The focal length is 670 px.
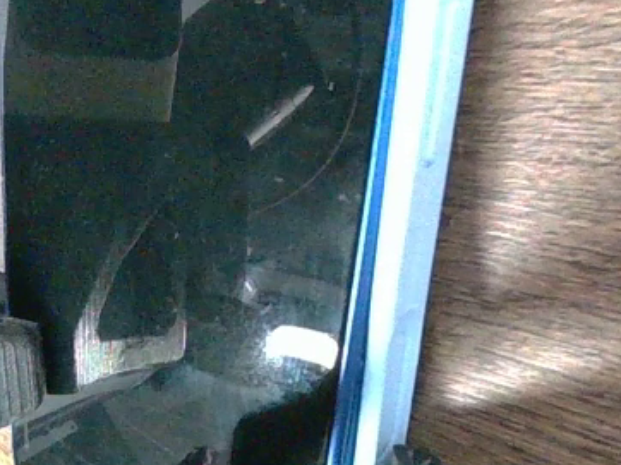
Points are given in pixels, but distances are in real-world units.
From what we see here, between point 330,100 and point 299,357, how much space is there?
0.034 metres

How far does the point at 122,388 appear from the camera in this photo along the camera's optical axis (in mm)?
112

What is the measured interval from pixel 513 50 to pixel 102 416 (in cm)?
9.0

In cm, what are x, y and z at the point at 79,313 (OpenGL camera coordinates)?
(-3.8, -1.3, -11.0)

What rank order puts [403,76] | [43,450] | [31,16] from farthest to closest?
1. [43,450]
2. [31,16]
3. [403,76]

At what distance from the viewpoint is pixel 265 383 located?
0.094 metres

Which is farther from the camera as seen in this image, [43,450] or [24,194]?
[43,450]

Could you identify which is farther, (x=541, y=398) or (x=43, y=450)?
(x=43, y=450)

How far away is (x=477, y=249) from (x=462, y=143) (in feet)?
0.044

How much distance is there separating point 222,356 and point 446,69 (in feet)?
0.167

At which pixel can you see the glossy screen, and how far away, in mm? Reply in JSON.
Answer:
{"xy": [268, 24], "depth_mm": 82}

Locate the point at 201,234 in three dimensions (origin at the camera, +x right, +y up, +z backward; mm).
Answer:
(-15, 0, -94)

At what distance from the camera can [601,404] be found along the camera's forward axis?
7.9 cm

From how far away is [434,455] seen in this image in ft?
0.288

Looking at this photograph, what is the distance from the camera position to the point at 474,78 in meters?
0.080

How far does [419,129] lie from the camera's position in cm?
7.6

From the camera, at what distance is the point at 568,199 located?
76 millimetres

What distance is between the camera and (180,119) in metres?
0.091
